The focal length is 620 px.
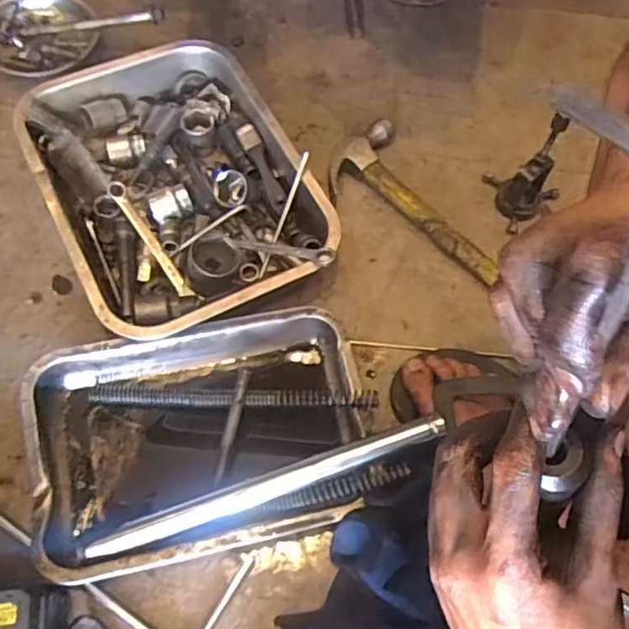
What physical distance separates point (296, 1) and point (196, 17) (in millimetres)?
155

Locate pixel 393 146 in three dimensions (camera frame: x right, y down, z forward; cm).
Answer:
(10.3, -21.7, 80.7)

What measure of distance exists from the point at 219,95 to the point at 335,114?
153 millimetres

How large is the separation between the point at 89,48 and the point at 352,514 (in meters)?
0.716

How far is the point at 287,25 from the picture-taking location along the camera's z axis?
0.927 metres

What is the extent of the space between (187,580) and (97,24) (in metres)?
0.708

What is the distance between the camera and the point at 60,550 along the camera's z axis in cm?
54.1

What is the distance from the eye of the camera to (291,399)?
603mm

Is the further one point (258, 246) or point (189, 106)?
point (189, 106)

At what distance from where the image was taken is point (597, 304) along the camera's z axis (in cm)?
16.3

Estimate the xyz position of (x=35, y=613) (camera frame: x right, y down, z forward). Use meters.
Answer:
(-0.216, 0.232, 0.486)

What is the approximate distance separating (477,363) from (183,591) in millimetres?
365

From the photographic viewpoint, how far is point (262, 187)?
74.5 cm

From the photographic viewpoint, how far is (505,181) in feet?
2.535

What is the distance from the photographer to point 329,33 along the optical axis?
3.028ft

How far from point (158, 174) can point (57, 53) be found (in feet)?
0.766

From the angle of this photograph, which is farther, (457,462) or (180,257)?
(180,257)

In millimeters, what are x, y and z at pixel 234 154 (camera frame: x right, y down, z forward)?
(-97, -195, 768)

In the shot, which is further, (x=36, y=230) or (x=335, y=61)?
(x=335, y=61)

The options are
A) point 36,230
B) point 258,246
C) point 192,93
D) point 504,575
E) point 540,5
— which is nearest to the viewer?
point 504,575

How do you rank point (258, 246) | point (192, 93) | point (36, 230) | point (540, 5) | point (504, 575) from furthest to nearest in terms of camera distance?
point (540, 5) > point (192, 93) > point (36, 230) > point (258, 246) > point (504, 575)

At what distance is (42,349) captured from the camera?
65.9 centimetres

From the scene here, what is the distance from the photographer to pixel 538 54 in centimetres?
91.9
